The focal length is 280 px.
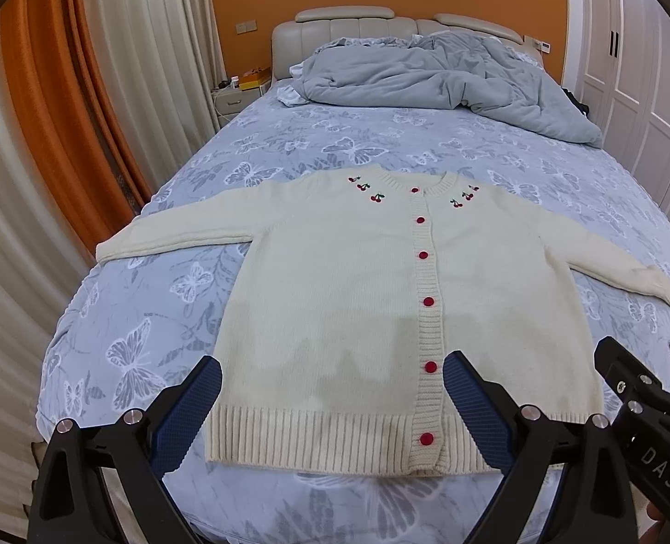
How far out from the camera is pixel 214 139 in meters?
0.81

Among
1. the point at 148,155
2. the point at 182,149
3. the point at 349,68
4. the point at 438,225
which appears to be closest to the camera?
the point at 438,225

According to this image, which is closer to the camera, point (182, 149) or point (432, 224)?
point (432, 224)

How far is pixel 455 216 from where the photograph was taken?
447mm

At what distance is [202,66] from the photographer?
1373mm

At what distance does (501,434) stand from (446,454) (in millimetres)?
201

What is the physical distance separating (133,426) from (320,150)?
2.261ft

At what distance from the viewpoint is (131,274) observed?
1.340ft

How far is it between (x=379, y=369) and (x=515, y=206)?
1.380ft

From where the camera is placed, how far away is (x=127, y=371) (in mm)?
289

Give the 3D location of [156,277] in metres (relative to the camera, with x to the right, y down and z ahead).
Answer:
(-0.291, 0.009, 0.399)

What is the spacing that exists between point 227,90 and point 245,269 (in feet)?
6.04

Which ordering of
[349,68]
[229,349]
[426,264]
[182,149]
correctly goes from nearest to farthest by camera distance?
[229,349] < [426,264] < [349,68] < [182,149]

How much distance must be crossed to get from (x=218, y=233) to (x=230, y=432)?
315 mm

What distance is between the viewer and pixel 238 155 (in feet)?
2.23

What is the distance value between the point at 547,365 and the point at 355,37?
1825 millimetres

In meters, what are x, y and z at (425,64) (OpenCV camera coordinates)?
(0.440, -1.002, 1.054)

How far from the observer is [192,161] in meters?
0.70

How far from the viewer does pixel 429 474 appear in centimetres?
20.6

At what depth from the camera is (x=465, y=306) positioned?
318mm

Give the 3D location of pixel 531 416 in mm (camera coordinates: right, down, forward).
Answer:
(59, 43, 61)

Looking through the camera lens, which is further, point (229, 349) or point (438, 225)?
point (438, 225)
